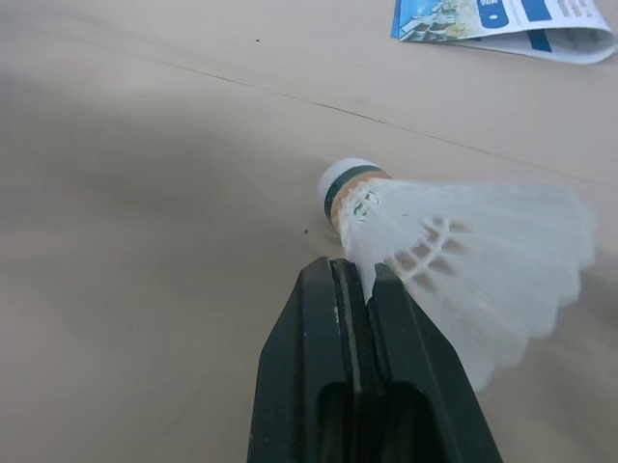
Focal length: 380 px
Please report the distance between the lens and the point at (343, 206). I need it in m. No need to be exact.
0.12m
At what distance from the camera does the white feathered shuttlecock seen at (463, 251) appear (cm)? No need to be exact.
12cm
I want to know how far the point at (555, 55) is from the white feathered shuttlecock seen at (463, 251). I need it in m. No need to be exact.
0.17m
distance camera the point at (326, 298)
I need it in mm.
70mm
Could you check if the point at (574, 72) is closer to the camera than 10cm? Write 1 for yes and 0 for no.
0
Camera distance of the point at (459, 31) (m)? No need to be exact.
0.22m
